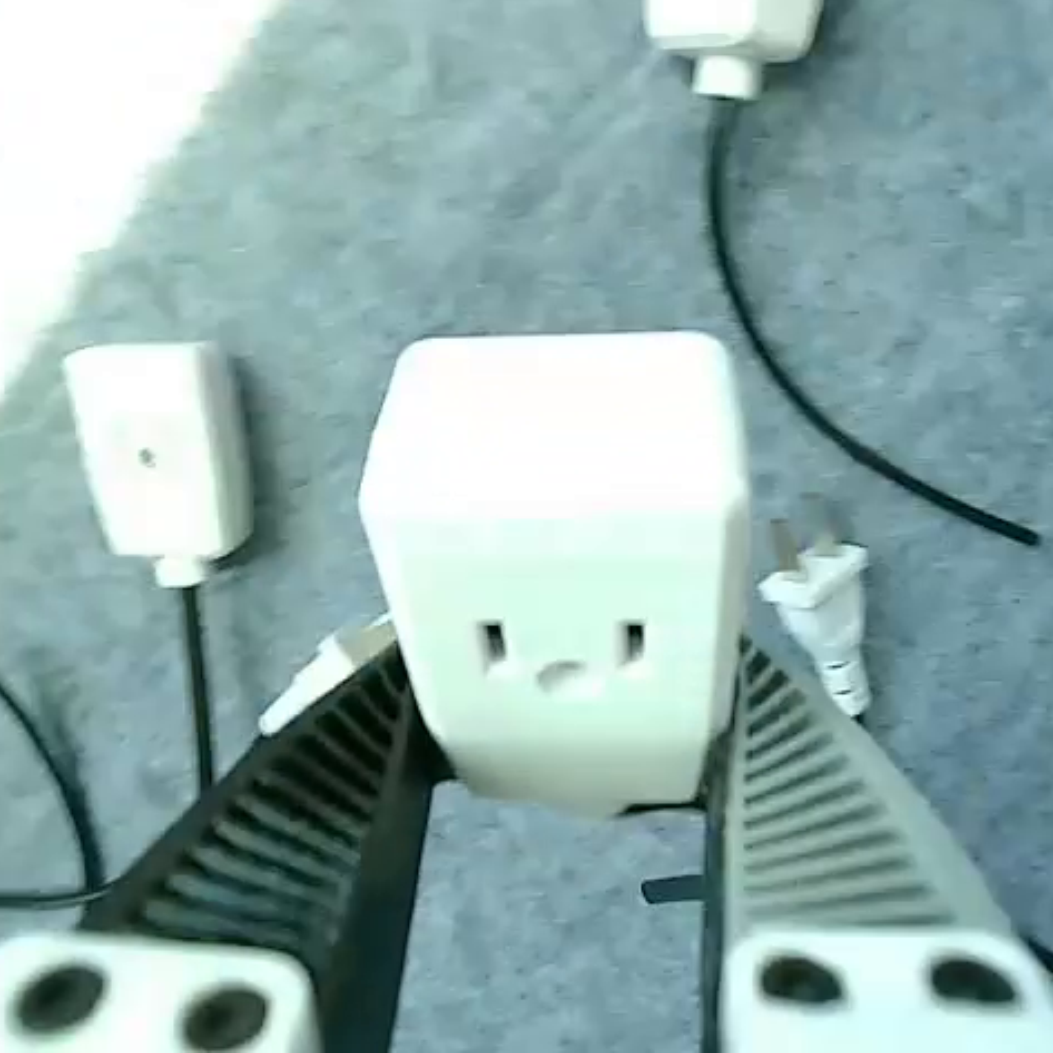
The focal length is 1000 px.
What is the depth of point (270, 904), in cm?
8.5
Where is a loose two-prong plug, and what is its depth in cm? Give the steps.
Location: (818, 611)
Edge pixels: (778, 613), (865, 611)
Size in pixels = √((865 - 778)² + (613 - 611)²) = 87 px
Real size ≈ 2.0 cm
Distance from the camera = focal length · real size / size in pixels = 1000 · 2.0 / 87 = 23.0 cm
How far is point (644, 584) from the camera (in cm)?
9.3
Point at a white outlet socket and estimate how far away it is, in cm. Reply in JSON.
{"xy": [559, 544], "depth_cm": 9.0}
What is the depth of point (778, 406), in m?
0.226
